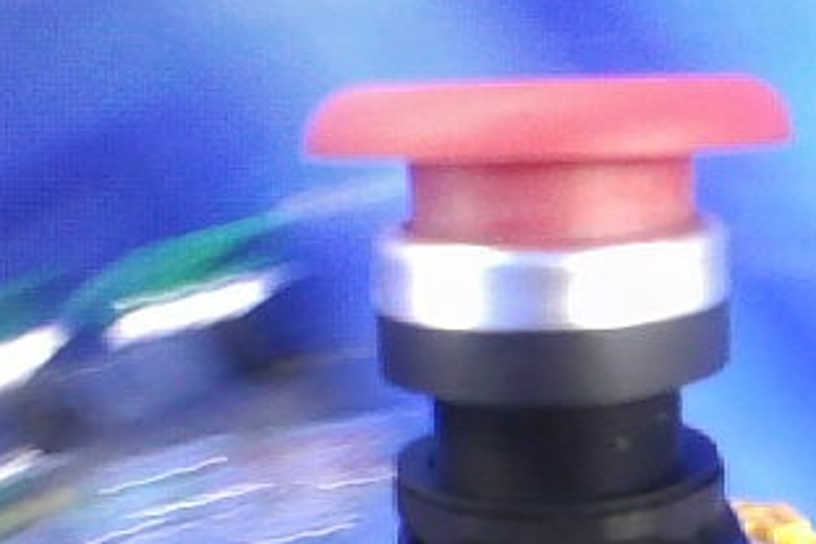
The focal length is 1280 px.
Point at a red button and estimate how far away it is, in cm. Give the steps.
Pixel: (547, 163)
Edges: (546, 79), (551, 246)
Size in the image = √((551 − 546)² + (246 − 79)²) = 167 px
True size ≈ 1.2 cm
Distance = focal length × true size / size in the image = 1280 × 1.2 / 167 = 9.2 cm
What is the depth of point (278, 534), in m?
0.301
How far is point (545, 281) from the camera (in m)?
0.096
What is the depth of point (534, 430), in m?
0.101
